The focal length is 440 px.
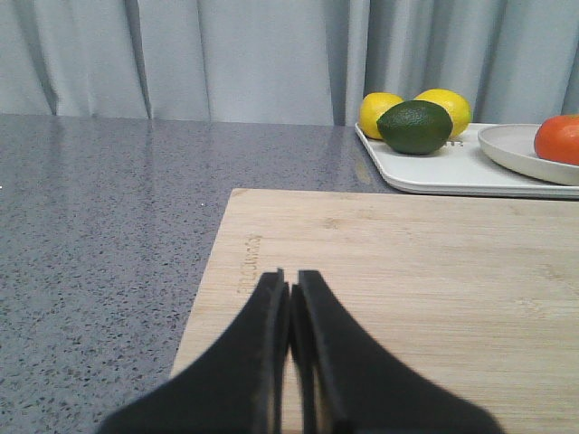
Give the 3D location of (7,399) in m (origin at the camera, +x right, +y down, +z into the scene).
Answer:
(-0.122, 0.087, 0.192)

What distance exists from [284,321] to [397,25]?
2.104 ft

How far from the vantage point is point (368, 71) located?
69.4 cm

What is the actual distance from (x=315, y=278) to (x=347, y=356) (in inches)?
1.63

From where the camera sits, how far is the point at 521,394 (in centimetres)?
18.5

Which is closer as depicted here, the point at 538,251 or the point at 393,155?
the point at 538,251

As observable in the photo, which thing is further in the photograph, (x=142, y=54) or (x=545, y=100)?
(x=545, y=100)

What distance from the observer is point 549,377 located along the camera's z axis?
19.5 centimetres

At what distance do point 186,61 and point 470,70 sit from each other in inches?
16.68

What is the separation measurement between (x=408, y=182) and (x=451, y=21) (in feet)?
1.23

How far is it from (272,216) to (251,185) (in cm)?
11.0

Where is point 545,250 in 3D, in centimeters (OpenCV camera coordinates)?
(17.2, 3.6, 30.2)

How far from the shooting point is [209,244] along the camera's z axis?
32.4 centimetres

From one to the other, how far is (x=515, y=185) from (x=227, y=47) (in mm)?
432

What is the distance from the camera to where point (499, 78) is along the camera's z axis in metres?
0.70

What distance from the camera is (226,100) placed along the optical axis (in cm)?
68.0

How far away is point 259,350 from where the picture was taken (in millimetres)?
78

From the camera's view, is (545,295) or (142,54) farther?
(142,54)

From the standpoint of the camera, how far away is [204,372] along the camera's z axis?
0.07 metres

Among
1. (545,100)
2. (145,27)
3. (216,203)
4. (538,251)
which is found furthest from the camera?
(545,100)

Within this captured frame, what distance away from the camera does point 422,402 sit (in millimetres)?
62

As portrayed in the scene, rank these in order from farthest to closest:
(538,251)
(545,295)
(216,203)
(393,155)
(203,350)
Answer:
(393,155) > (216,203) > (538,251) > (545,295) > (203,350)

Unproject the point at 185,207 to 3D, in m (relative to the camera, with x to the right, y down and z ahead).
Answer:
(-0.091, 0.009, 0.384)
